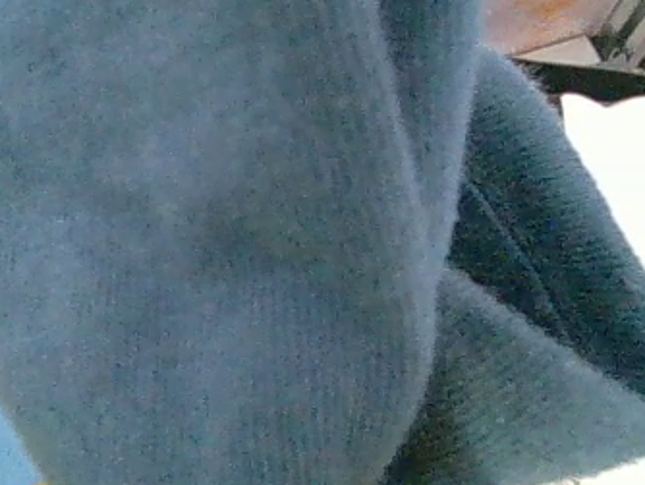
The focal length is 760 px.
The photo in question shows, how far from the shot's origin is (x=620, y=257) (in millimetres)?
75

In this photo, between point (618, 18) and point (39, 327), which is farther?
point (618, 18)

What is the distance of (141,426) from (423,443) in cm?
2.4

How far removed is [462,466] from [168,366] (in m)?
0.027

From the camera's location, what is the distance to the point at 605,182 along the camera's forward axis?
0.981ft

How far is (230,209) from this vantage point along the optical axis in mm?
57

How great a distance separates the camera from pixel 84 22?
0.057 metres

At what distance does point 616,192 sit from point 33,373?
27.3 cm

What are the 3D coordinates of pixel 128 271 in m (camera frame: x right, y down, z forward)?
(-0.016, 0.002, 0.060)

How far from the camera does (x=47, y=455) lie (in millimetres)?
61

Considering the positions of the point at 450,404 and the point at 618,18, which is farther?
the point at 618,18

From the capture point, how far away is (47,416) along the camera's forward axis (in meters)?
0.061

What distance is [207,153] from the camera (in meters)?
0.056

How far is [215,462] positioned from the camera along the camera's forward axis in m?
0.059

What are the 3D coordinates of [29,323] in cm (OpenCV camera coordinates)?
(-2.5, 0.7, 6.1)

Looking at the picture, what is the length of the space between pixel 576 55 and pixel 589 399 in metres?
0.467

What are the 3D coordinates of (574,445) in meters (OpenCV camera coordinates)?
(0.021, 0.017, 0.068)

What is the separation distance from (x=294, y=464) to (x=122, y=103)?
31mm

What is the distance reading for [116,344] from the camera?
0.060 m
